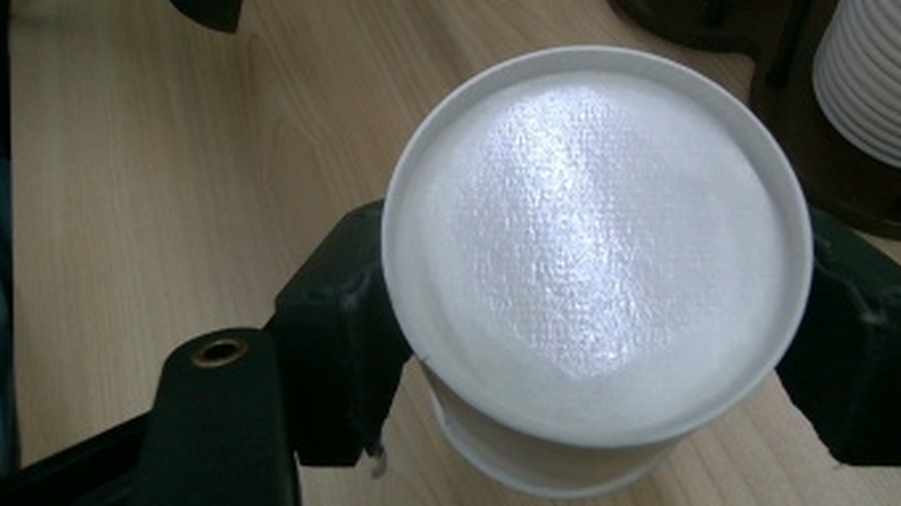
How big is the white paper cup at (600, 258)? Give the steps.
Actual size ≈ 5.6 cm
Opposite edges: (408, 337), (793, 180)
Size in the image = √((793 - 408)² + (337 - 180)²) = 416 px
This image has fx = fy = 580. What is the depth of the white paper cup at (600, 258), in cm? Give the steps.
Distance = focal length × actual size / size in the image = 580 × 5.6 / 416 = 7.8 cm
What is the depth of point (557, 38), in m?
0.26
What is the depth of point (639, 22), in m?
0.25
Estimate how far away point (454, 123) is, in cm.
8.6
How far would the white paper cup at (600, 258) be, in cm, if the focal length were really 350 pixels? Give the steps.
Distance = focal length × actual size / size in the image = 350 × 5.6 / 416 = 4.7 cm
